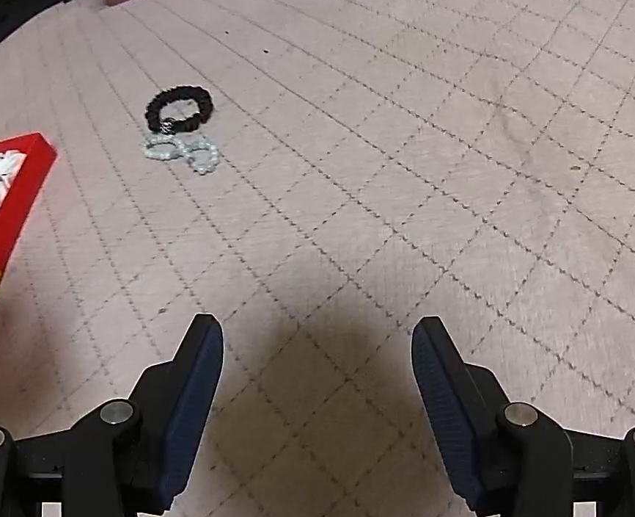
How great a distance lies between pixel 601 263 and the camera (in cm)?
18.2

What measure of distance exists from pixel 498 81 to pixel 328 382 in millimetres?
207

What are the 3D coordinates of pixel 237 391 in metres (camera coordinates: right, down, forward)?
(-0.038, 0.064, 0.207)

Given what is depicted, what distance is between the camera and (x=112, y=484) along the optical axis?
63 millimetres

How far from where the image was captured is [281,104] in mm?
301

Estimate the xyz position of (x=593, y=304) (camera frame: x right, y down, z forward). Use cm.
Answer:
(12.3, 2.4, 17.5)

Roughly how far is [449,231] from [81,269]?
233 millimetres

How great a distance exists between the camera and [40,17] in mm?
565

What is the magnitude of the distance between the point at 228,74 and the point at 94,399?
0.846 ft

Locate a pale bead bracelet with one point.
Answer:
[184, 151]

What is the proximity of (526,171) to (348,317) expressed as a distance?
0.121 metres

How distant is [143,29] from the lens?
43.4cm

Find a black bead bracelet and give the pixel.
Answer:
(178, 109)

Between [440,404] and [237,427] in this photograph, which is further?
[237,427]

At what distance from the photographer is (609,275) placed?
0.179 metres

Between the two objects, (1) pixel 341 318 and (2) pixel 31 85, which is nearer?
(1) pixel 341 318

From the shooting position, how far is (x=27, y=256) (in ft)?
0.976

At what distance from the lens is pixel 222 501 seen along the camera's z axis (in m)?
0.180

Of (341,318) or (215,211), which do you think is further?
(215,211)
